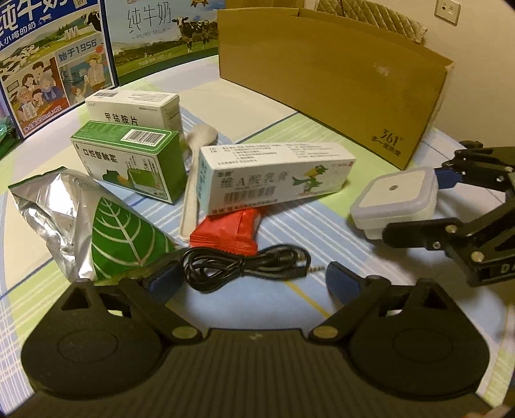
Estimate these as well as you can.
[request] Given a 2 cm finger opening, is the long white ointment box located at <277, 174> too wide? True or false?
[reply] True.
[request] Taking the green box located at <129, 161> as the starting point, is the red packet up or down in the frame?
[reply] down
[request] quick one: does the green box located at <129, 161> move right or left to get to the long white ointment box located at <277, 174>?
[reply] right
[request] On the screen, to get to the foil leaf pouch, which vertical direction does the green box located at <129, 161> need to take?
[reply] down
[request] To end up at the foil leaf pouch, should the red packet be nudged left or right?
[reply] left
